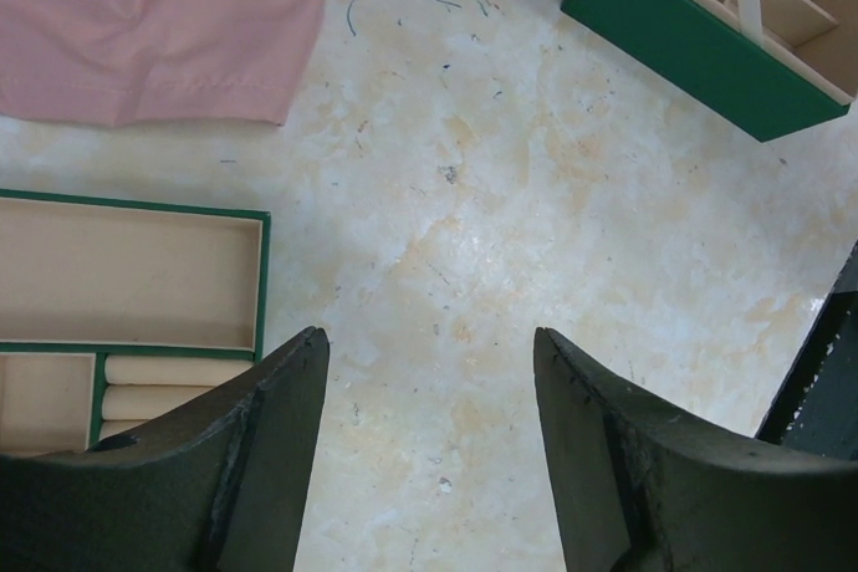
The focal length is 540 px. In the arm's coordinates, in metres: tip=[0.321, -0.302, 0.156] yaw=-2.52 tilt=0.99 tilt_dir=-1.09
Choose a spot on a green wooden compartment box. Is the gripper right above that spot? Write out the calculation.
Green wooden compartment box: pixel (781, 86)
Spot straight below the gripper: (371, 337)
Error right in the image ≈ 0.234 m
Error up in the image ≈ 0.148 m
Image right, in the arm's axes = (cos(yaw), sin(yaw)) = (cos(-2.52), sin(-2.52)) = (-0.813, -0.582)
Image up, in the arm's axes = (-sin(yaw), cos(yaw)) = (0.582, -0.813)
Move = error right × image right + error up × image up = 0.234 × (-0.813, -0.582) + 0.148 × (0.582, -0.813) = (-0.104, -0.257) m
New position = tip + move = (0.321, -0.302) + (-0.104, -0.257) = (0.217, -0.559) m
Distance to move = √((-0.104)² + (-0.257)²) = 0.277 m
Lined up (within 0.02 m)? 0.277 ≥ 0.02, so no
